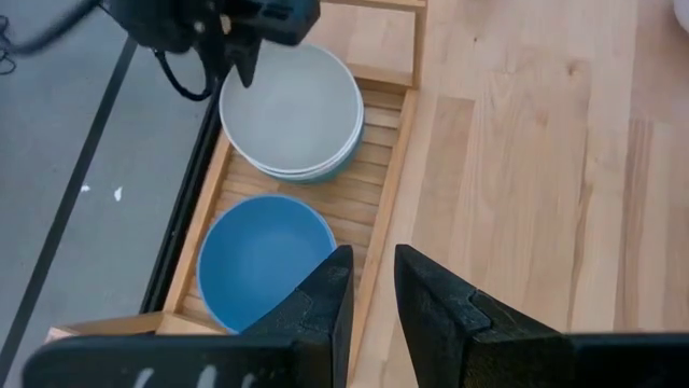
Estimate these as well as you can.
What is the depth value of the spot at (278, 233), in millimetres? About 421 mm.
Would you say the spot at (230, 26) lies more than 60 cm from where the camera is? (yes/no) no
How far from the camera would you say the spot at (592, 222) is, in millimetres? Roughly 411 mm.
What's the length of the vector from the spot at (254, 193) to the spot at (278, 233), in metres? 0.084 m
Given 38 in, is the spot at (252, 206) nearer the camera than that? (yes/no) yes
